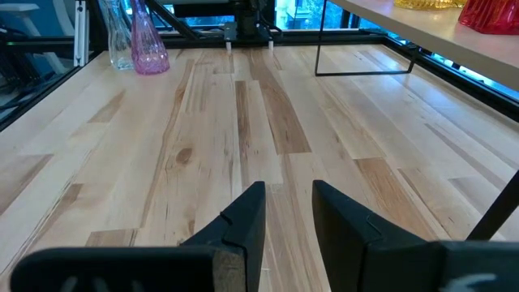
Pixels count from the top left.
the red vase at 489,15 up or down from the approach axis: Up
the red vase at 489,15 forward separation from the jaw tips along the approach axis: 140 millimeters
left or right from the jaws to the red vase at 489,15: Right
